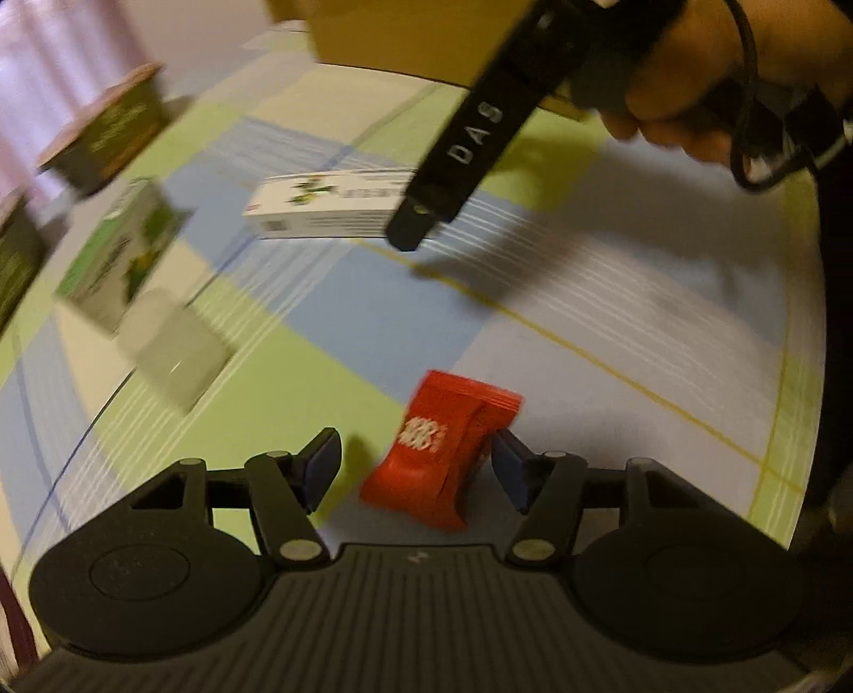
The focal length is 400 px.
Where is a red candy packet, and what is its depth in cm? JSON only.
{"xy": [443, 453], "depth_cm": 14.3}
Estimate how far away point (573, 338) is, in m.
0.19
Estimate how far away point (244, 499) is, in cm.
8.8
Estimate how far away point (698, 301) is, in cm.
19.1
